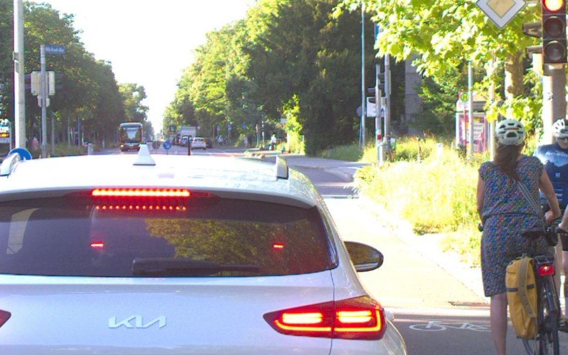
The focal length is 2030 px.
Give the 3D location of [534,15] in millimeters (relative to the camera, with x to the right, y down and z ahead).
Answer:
(2770, -1774, 22491)

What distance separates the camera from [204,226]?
21.2 feet

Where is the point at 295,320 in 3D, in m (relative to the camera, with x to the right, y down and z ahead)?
(0.03, 0.44, 6.24)

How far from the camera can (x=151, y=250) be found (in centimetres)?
624

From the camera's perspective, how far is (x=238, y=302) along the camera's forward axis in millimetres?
6135

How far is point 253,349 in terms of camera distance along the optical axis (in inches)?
242

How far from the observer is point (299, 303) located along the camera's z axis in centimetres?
623

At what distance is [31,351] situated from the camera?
6.07 meters

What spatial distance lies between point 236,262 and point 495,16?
1700 cm

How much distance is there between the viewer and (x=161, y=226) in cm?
640

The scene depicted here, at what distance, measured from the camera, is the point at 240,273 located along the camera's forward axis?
6.18m

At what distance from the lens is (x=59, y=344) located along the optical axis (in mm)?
6078

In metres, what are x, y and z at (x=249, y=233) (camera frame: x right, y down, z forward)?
(-0.11, 0.18, 6.46)
